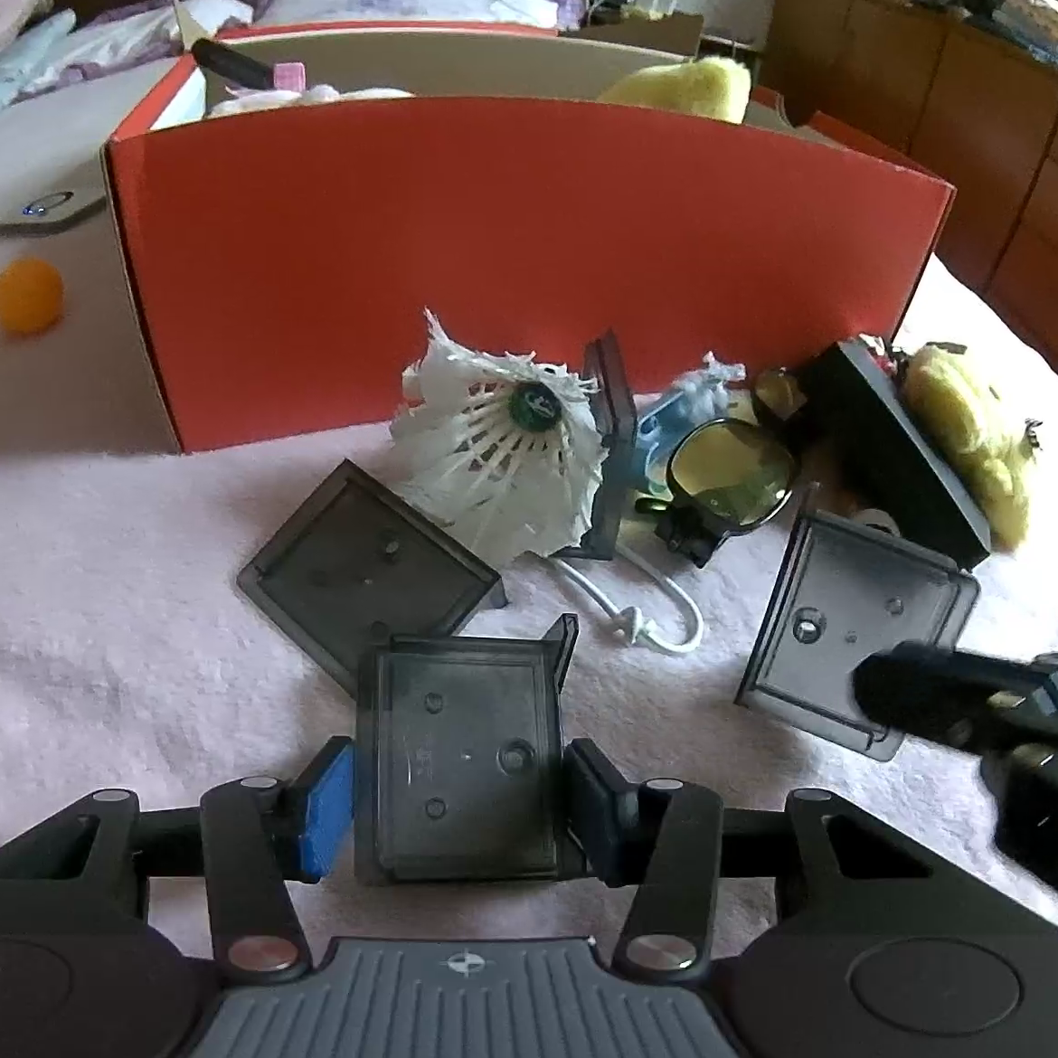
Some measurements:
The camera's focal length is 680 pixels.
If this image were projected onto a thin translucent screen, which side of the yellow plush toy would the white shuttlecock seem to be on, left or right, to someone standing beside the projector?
left

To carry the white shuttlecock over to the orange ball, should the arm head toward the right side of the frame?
no

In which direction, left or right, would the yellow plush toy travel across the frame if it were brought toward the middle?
left

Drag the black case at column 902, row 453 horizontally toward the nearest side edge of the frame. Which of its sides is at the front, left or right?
right

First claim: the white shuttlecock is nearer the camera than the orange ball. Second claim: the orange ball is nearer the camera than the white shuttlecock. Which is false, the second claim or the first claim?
the second claim

